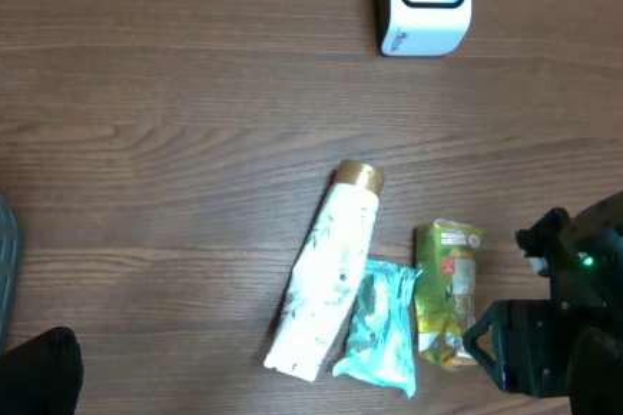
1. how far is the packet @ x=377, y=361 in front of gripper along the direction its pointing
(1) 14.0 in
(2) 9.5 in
(2)
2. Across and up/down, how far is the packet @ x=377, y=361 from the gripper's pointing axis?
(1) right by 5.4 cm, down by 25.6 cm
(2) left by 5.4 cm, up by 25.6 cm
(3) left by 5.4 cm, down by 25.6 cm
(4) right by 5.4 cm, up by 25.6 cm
(1)
